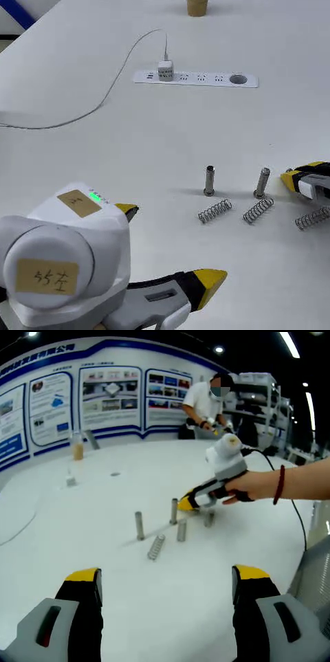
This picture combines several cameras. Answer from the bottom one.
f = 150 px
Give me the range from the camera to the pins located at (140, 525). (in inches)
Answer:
I'd estimate 9.6 inches.
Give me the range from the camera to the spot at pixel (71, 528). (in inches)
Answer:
I'd estimate 10.7 inches.
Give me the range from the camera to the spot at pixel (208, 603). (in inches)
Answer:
I'd estimate 6.1 inches.
